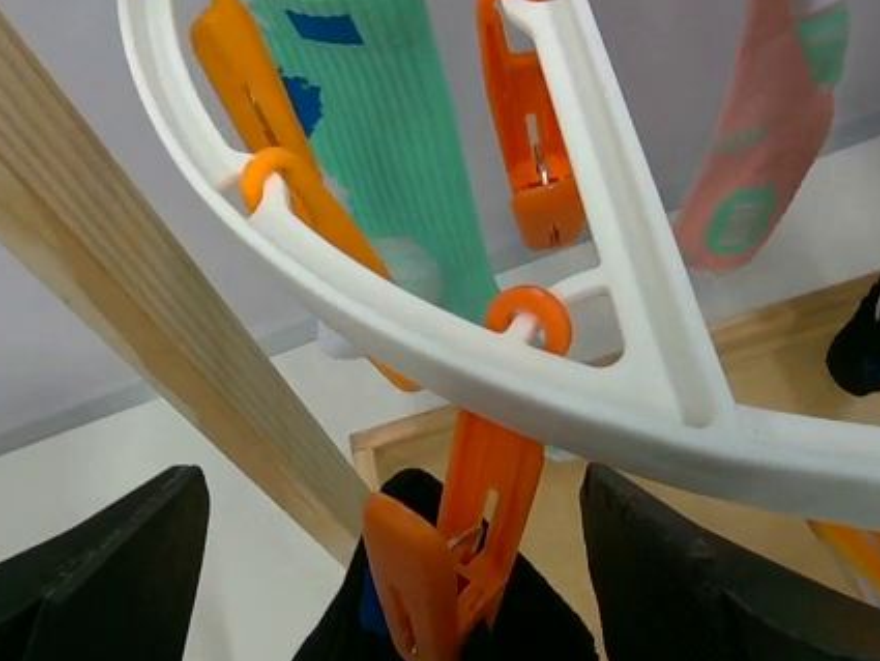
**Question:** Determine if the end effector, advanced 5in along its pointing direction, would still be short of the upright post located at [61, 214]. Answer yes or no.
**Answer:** no

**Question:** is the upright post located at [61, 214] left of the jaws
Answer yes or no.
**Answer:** yes

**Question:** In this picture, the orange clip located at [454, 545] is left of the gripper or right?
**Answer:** right

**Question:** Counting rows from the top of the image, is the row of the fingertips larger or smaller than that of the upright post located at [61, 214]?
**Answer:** larger

